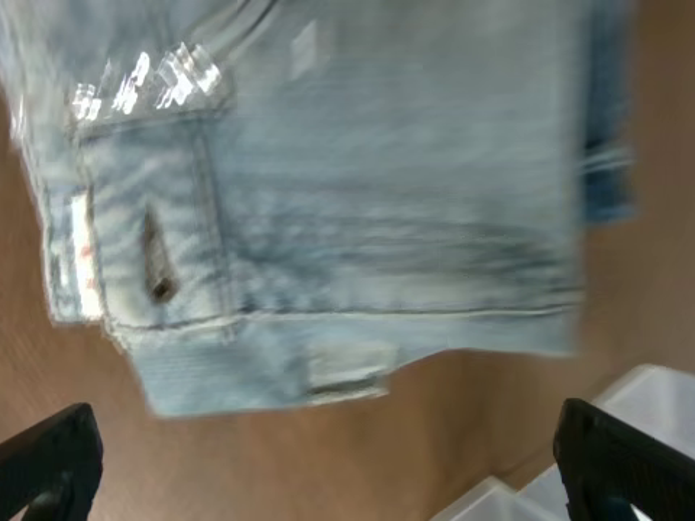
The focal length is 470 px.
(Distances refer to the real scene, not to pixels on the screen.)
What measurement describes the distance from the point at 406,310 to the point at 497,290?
37 millimetres

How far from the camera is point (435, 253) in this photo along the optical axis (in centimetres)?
16.9

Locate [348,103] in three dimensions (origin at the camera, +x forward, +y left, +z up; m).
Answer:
(0.153, 0.000, 0.051)

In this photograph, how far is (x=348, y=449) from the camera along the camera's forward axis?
0.854 ft

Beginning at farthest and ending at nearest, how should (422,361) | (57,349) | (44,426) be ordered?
(422,361) → (57,349) → (44,426)

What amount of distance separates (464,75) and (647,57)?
23.7 cm

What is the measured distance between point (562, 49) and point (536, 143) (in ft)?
0.115

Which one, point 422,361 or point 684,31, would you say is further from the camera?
point 684,31

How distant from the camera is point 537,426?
0.328 meters

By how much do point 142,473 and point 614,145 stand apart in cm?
27.8

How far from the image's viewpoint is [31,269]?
179 millimetres

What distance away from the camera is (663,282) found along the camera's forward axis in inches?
14.42

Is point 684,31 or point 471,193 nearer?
point 471,193

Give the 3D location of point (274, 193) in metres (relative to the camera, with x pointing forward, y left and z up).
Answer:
(0.157, 0.025, 0.023)

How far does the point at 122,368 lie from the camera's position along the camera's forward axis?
0.201 metres

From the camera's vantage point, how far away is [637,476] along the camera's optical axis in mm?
72

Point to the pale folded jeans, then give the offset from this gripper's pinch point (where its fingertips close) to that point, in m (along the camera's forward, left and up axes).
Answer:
(330,203), offset (0.064, 0.001, 0.053)

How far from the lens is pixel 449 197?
0.166 m
